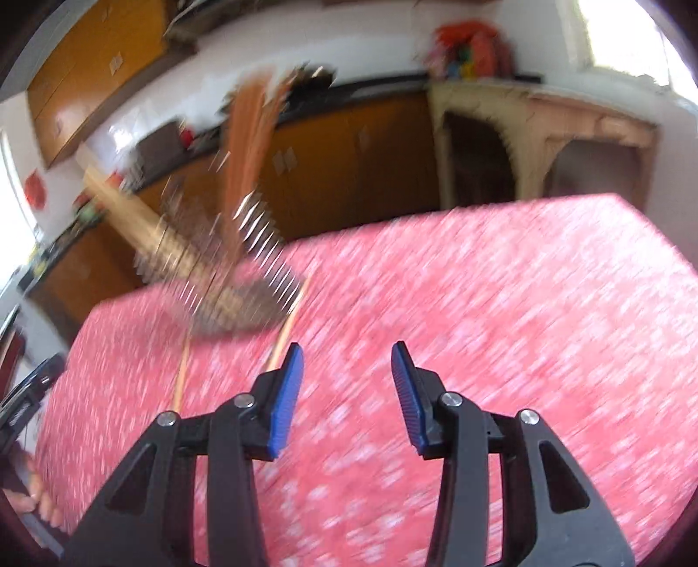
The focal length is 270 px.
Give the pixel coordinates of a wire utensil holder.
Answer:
[226,271]

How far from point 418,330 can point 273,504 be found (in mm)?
189

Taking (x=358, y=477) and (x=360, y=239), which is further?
(x=360, y=239)

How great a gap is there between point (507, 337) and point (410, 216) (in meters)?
1.37

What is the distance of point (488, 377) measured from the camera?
17.9 centimetres

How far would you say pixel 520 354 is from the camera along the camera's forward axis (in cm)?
18.4

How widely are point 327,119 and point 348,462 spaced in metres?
1.29

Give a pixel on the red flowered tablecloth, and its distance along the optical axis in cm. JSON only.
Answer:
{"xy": [480, 306], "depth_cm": 23.3}

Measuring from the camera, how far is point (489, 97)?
0.55m

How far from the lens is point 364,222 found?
1.48m

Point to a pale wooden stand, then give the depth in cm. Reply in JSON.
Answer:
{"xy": [545, 130], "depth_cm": 43.8}

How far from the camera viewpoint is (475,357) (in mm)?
196

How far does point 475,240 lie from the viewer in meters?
0.31

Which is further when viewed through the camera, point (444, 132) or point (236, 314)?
point (444, 132)

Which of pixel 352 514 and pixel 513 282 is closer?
pixel 352 514

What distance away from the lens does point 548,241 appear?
0.28 metres

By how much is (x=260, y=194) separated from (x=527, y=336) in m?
1.36

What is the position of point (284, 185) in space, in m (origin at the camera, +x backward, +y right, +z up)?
(-1.279, -0.326, 0.508)

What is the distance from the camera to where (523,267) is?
254mm

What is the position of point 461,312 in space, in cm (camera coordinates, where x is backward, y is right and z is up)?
(-23.4, 10.6, -2.6)
